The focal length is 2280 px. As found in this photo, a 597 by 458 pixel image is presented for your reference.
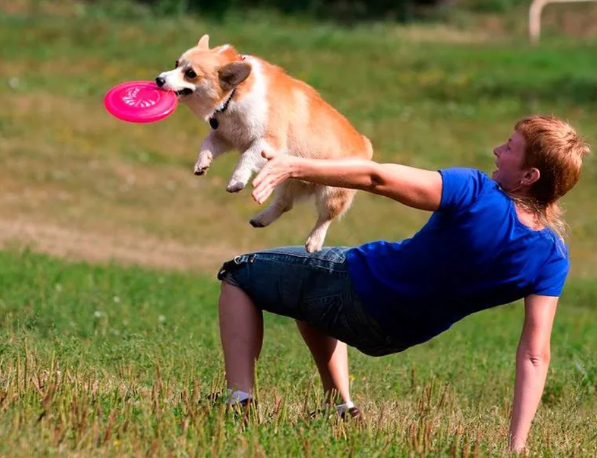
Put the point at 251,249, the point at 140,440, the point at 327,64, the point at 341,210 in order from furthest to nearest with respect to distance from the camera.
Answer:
the point at 327,64 → the point at 251,249 → the point at 341,210 → the point at 140,440

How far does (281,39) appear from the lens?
50.0 metres

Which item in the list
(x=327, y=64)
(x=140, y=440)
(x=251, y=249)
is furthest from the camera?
(x=327, y=64)

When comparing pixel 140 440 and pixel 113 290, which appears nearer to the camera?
pixel 140 440

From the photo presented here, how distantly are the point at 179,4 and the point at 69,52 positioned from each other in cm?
1511

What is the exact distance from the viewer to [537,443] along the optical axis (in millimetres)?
10320

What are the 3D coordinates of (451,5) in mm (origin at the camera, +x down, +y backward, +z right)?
(-6635, -67750, 4551)

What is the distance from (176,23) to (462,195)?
1770 inches

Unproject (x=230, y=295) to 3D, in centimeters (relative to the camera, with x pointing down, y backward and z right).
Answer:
(31, -1051, -32)

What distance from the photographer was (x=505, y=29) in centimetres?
6462

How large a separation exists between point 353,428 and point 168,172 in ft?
83.1

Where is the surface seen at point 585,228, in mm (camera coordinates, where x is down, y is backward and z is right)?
(-5, -32531, 4105)

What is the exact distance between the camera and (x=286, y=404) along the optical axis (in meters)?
10.3

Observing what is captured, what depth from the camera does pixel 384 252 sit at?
10117 millimetres

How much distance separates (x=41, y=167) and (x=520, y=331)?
1429 centimetres

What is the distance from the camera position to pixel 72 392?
970 centimetres

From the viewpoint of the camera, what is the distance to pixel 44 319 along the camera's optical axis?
1620 cm

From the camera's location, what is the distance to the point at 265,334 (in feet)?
56.9

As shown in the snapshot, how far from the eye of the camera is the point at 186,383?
1112 centimetres

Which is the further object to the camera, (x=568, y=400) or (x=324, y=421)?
(x=568, y=400)

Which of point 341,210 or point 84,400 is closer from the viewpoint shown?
point 84,400

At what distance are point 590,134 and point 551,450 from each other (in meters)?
30.5

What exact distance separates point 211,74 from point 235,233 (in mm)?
18710
